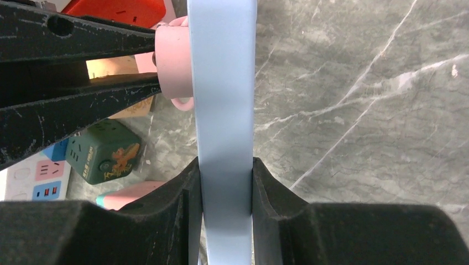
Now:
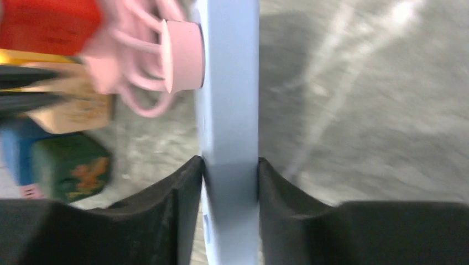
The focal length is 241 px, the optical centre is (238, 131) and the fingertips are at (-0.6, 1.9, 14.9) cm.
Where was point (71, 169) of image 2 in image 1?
[112, 151]
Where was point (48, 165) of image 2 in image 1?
[95, 147]
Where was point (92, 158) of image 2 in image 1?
[129, 143]
